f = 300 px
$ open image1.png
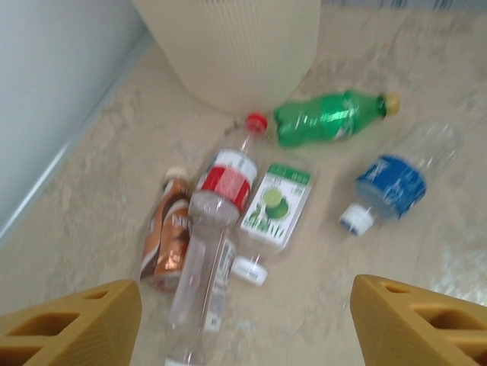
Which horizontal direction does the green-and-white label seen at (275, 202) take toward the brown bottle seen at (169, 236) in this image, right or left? left
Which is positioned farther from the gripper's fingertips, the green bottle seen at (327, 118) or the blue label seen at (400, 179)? the green bottle
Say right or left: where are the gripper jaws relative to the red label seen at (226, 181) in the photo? right
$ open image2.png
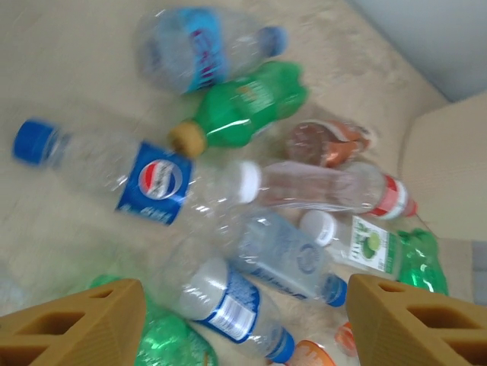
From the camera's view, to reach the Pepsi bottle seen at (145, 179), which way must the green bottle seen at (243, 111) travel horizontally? left
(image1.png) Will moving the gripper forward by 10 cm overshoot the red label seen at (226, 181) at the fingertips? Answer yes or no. no
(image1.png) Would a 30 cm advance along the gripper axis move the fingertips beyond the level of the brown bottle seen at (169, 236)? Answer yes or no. yes
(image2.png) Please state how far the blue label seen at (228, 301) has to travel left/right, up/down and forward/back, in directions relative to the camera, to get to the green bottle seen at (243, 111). 1.2 cm to the right, 15.2 cm up, 3.2 cm forward
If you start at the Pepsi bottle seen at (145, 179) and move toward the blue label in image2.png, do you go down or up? down
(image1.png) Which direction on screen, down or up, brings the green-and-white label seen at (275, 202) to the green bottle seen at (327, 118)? up
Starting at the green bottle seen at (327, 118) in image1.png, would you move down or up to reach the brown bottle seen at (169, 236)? down
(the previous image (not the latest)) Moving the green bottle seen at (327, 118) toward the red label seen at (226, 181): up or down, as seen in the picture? down
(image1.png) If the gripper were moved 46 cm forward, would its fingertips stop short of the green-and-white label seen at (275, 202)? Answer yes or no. no
